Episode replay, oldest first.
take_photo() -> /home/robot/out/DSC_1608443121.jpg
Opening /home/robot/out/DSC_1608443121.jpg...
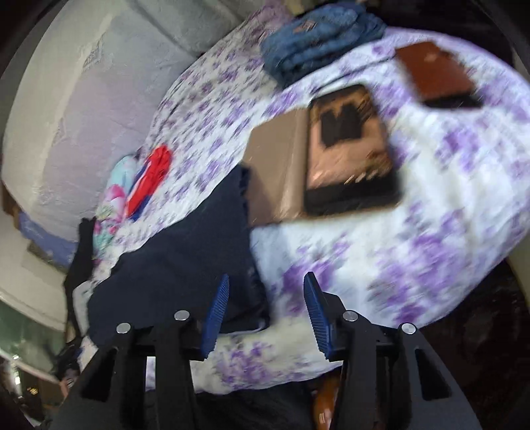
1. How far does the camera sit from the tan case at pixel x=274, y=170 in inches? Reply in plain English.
Measured from the camera, the tan case at pixel x=274, y=170 is 7.8 inches away.
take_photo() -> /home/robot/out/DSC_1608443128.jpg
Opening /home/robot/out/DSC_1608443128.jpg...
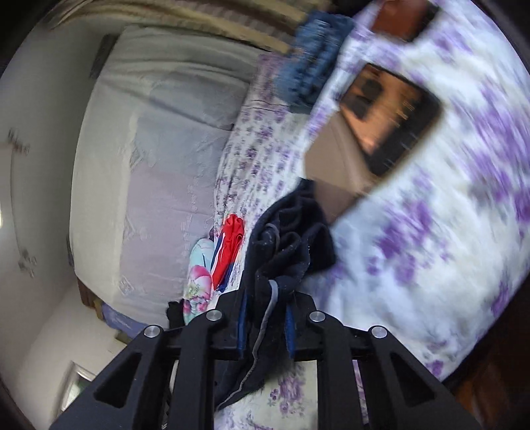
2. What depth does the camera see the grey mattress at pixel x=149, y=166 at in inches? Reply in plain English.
In this image, the depth of the grey mattress at pixel x=149, y=166 is roughly 36.0 inches.
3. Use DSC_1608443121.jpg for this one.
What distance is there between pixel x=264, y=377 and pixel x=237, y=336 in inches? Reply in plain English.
The Euclidean distance from pixel x=264, y=377 to pixel x=237, y=336 measures 1.6 inches.
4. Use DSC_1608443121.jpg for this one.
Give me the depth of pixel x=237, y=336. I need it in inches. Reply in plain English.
The z-distance from the camera to pixel x=237, y=336 is 5.9 inches.
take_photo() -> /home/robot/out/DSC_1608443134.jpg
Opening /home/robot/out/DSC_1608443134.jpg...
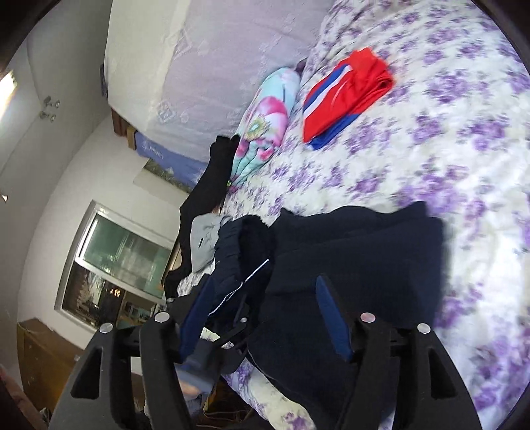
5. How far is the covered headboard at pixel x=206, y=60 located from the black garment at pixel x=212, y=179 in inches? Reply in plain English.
Going straight from the covered headboard at pixel x=206, y=60 to the black garment at pixel x=212, y=179 covers 22.3 inches.
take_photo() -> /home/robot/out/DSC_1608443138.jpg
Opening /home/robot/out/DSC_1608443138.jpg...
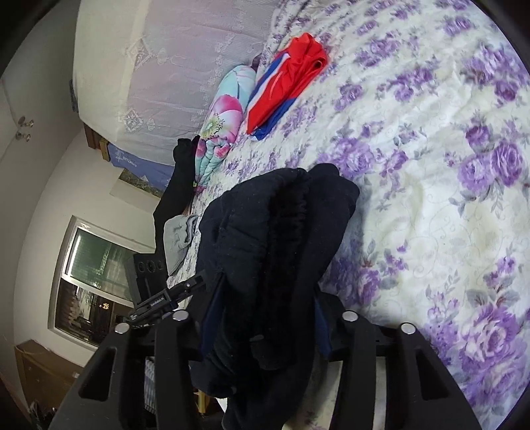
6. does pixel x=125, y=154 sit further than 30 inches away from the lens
Yes
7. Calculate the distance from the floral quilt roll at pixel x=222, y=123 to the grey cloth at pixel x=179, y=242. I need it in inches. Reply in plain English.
The distance of the floral quilt roll at pixel x=222, y=123 from the grey cloth at pixel x=179, y=242 is about 16.7 inches.
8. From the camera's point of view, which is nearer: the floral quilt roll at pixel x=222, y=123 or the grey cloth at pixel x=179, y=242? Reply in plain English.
Comparing the floral quilt roll at pixel x=222, y=123 with the grey cloth at pixel x=179, y=242, the nearer to the camera is the floral quilt roll.
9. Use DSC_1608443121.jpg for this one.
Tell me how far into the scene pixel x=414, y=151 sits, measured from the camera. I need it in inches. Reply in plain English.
Measured from the camera, pixel x=414, y=151 is 4.6 inches away.
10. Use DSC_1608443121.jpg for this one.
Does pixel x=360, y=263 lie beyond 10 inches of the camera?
No
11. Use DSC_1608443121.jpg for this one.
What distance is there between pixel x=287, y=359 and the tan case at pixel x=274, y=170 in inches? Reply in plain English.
The vector from pixel x=287, y=359 to the tan case at pixel x=274, y=170 has a length of 6.6 inches.
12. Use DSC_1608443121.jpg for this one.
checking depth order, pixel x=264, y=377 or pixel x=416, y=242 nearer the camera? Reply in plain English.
Out of pixel x=264, y=377 and pixel x=416, y=242, closest to the camera is pixel x=416, y=242.
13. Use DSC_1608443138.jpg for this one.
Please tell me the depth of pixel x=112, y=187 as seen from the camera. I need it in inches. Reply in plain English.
Along the camera's viewing axis, pixel x=112, y=187 is 61.9 inches out.
